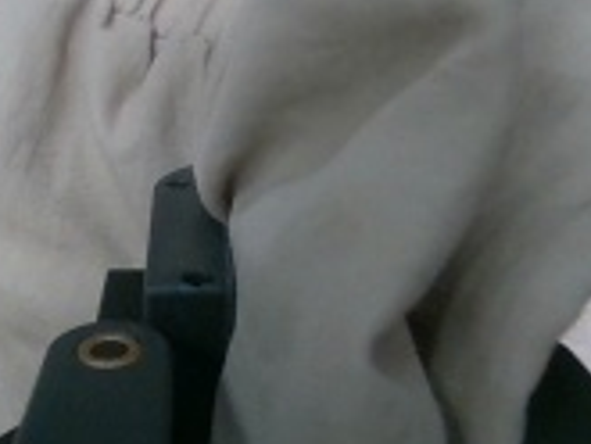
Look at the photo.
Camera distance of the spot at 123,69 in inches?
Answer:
4.0 inches
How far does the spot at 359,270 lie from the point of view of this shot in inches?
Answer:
2.6 inches
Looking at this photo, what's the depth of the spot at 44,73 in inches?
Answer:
3.9 inches
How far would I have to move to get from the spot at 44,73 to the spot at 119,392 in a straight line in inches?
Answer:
2.0 inches
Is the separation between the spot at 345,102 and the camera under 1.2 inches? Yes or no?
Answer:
no
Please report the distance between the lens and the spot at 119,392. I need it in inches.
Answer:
2.6 inches
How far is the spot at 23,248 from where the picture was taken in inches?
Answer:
3.9 inches
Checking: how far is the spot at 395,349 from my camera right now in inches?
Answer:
2.6 inches
